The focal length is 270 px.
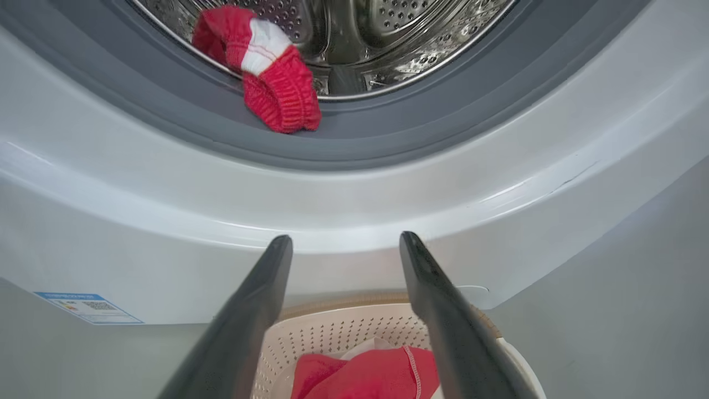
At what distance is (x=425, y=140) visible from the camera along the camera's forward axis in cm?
17.3

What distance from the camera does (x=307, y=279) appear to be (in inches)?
10.52

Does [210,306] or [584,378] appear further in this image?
[584,378]

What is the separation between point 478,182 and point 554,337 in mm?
391

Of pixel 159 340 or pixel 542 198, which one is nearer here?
pixel 542 198

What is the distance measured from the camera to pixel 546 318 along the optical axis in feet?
1.445

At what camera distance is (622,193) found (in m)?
0.215

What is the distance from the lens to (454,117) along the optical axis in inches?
6.45

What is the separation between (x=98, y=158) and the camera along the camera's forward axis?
0.155 m

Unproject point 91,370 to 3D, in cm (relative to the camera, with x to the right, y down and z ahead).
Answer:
(-33.5, 22.6, 32.4)

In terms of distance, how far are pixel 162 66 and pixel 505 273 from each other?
0.387m

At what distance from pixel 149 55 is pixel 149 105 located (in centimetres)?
3.9

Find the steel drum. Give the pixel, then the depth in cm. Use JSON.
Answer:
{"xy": [399, 34], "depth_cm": 44.5}

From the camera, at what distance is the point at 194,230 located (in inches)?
7.89

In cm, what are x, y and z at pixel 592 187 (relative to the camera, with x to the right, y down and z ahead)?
(18.6, -0.5, 20.3)

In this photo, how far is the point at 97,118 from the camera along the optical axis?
0.449ft

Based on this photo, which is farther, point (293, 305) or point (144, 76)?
point (293, 305)

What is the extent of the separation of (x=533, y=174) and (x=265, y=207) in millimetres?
207
